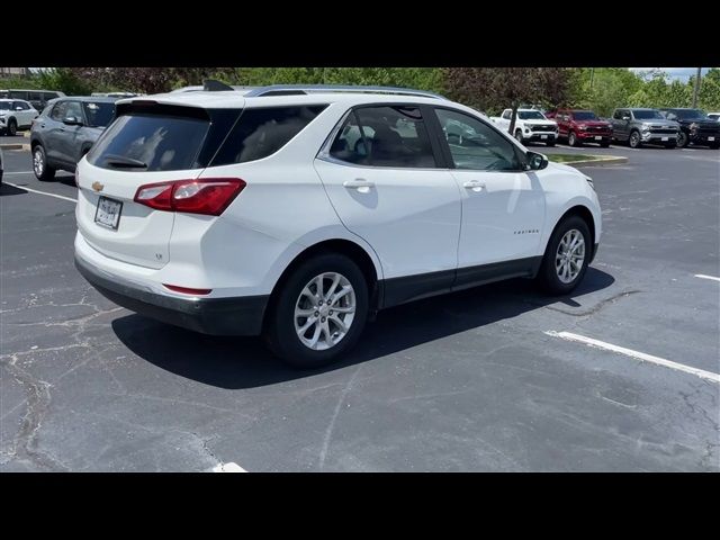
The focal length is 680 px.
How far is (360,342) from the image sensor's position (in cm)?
513

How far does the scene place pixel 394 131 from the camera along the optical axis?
16.3ft

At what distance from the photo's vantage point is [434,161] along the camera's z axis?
16.9 ft

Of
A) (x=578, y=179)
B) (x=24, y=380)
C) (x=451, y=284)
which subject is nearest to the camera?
(x=24, y=380)

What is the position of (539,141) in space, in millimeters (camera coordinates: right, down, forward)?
(8044, -5775, 30312)

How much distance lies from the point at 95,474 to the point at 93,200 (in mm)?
2099

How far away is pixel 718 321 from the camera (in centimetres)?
583

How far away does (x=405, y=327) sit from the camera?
5.49m

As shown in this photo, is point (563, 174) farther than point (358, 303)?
Yes

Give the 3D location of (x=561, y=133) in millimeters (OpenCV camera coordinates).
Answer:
(9744, -6595, 32625)

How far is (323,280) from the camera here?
4582mm

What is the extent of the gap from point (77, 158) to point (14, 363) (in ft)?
29.4

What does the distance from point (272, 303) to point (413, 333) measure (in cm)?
143

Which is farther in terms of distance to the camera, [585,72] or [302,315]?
[585,72]

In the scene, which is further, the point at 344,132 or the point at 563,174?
the point at 563,174

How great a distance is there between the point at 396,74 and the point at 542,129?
7.39 meters

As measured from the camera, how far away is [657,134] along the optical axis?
3028cm

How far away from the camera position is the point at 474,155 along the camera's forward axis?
217 inches

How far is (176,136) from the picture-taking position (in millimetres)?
4215

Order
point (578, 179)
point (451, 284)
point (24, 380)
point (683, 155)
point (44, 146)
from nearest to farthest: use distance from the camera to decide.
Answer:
point (24, 380)
point (451, 284)
point (578, 179)
point (44, 146)
point (683, 155)

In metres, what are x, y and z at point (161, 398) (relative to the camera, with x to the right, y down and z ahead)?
(-1.20, 0.78, 4.09)

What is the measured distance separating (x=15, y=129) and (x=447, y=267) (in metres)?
30.6

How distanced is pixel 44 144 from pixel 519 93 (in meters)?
13.8
